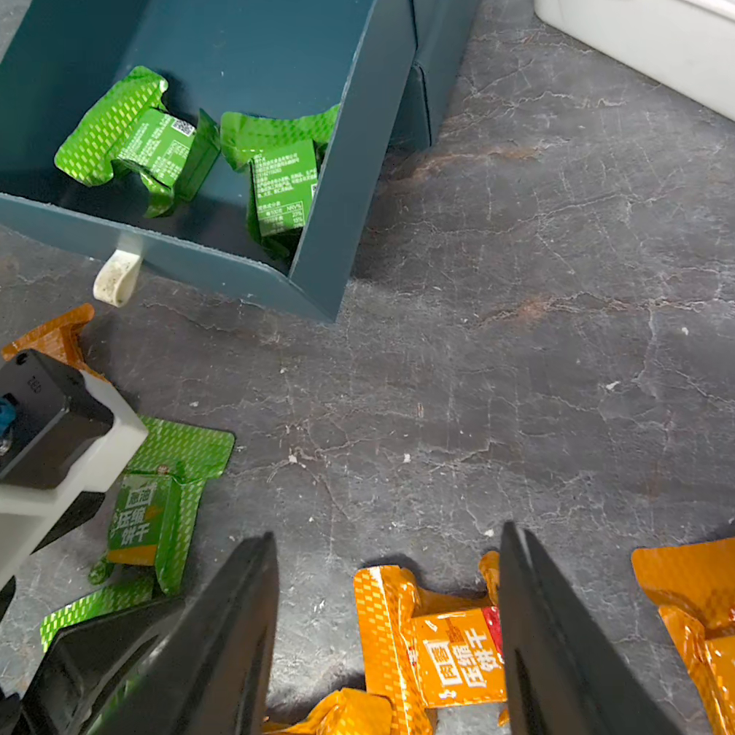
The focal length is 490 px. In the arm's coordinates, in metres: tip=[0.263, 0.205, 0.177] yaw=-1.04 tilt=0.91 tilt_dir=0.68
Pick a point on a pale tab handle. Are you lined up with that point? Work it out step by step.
Pale tab handle: at (116, 280)
Spot straight below the gripper: (448, 555)
Offset right in the picture: about -0.129 m
Offset up in the picture: about 0.101 m
Picture right, in the arm's axes = (cos(yaw), sin(yaw)) = (cos(-1.04), sin(-1.04)) = (0.506, -0.862)
Picture up, in the arm's axes = (-sin(yaw), cos(yaw)) = (0.862, 0.506)
Move = offset right * picture right + offset up * picture up = -0.129 * (0.506, -0.862) + 0.101 * (0.862, 0.506) = (0.022, 0.162) m
Goal = tip + move = (0.263, 0.205) + (0.022, 0.162) = (0.285, 0.367) m
Length of the move = sqrt(0.022^2 + 0.162^2) = 0.163 m
Lined up (within 0.02 m)? 0.163 >= 0.02, so no
